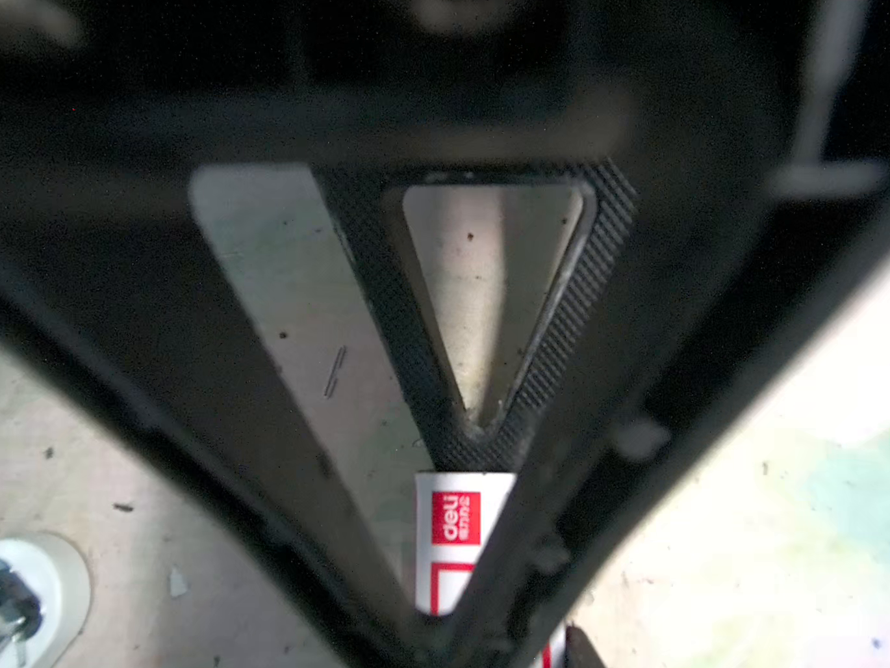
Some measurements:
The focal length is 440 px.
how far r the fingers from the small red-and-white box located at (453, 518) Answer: 2.9 cm
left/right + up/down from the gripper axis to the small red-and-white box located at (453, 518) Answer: left 0.6 cm; up 2.8 cm
